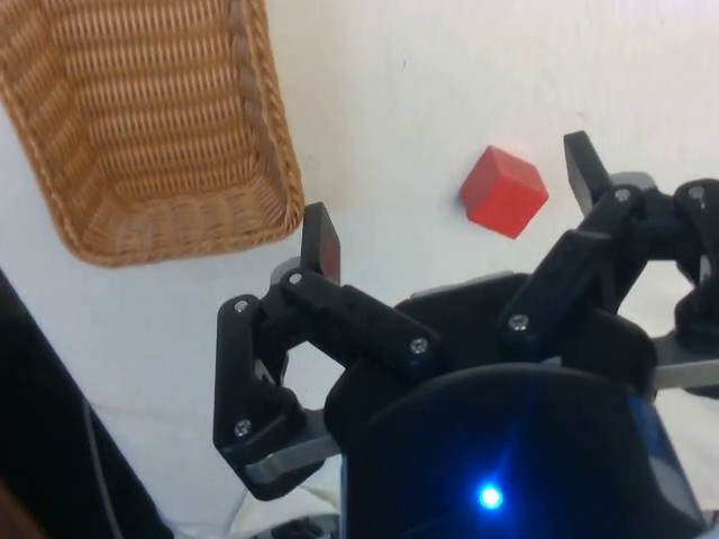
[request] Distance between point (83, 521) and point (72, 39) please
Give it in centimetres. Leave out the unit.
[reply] 87.6
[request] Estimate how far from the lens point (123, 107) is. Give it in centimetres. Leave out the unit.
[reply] 52.7
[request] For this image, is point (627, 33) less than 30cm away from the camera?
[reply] No.
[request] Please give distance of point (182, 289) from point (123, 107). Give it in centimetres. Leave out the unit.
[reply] 19.9
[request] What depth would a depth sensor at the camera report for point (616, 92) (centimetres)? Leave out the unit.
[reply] 55.6
